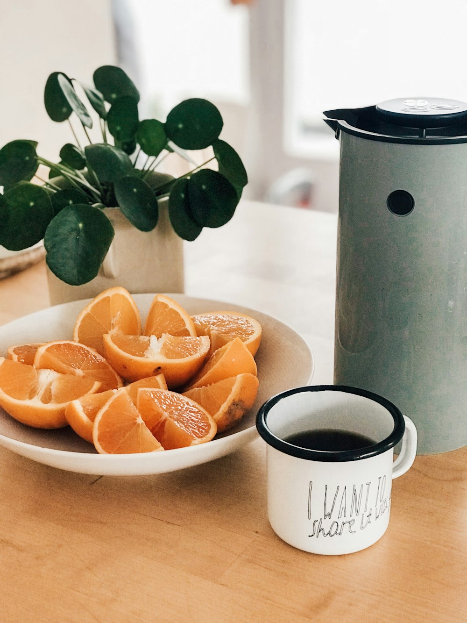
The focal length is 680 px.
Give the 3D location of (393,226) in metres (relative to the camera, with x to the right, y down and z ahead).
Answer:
(0.14, -0.08, 0.60)

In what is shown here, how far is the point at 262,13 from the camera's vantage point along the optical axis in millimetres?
3092

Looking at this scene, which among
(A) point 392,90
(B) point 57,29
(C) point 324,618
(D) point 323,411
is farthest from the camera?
(A) point 392,90

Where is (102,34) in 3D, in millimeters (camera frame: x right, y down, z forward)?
(-320, -675, 1659)

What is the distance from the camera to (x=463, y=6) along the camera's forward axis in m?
2.60

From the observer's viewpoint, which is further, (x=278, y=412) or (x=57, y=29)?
(x=57, y=29)

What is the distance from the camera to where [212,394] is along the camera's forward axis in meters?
0.65

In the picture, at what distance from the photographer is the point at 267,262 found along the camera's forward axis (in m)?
1.21

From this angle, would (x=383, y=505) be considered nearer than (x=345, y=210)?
Yes

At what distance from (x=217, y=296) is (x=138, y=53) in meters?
2.61

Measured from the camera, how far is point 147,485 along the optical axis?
2.13 ft

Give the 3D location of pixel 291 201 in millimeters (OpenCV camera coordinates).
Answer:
(254, -481, 2967)

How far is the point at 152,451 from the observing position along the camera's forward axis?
57 centimetres

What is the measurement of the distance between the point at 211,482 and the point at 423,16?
2.59 metres

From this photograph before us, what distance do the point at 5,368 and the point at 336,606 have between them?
1.25 feet

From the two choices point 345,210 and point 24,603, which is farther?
point 345,210

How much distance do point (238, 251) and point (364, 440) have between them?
2.44 feet

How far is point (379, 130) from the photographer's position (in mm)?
603

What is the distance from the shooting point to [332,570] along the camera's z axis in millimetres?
539

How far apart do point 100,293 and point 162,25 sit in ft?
9.18

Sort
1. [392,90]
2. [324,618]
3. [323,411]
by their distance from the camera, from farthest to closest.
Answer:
[392,90]
[323,411]
[324,618]

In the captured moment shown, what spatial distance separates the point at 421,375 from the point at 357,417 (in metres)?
0.10

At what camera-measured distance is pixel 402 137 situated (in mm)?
570
